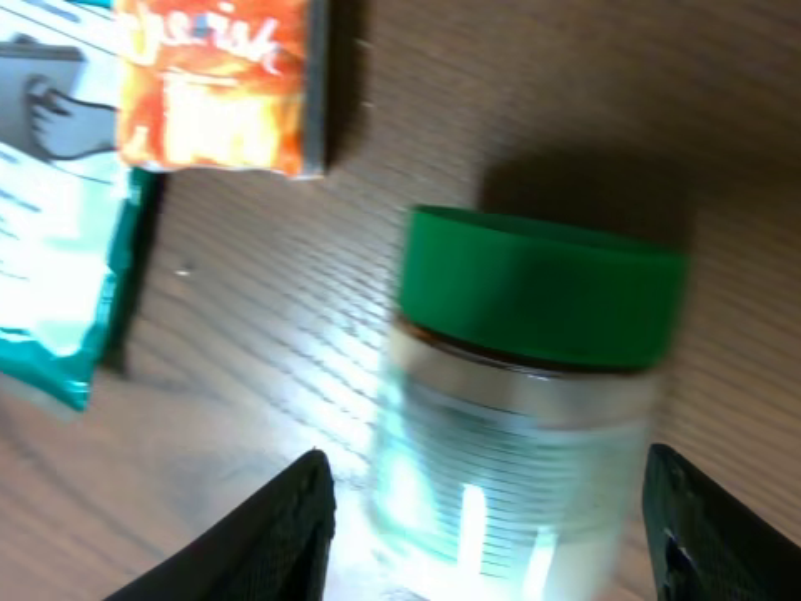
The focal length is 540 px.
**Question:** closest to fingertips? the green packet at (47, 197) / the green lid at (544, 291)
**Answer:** the green lid

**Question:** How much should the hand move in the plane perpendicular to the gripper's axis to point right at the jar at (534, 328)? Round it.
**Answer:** right by 1 cm, up by 2 cm

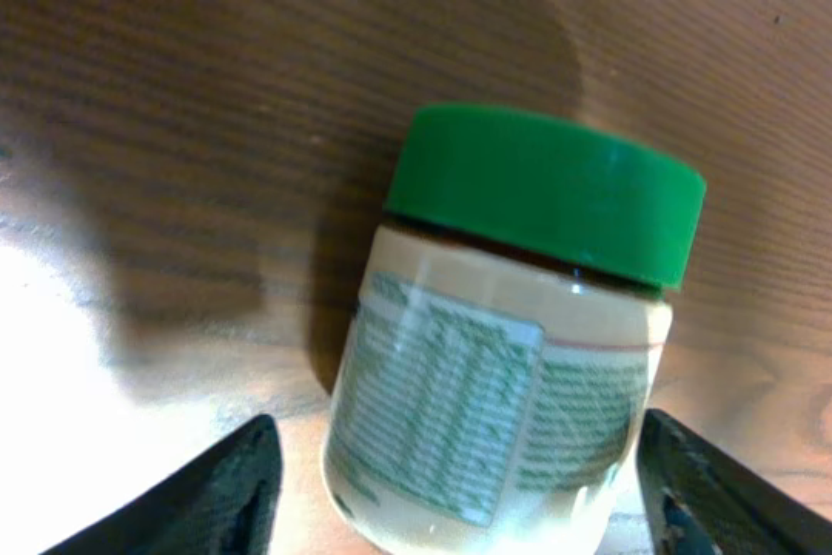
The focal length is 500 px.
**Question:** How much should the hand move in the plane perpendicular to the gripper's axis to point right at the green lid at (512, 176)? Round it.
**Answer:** right by 1 cm, up by 5 cm

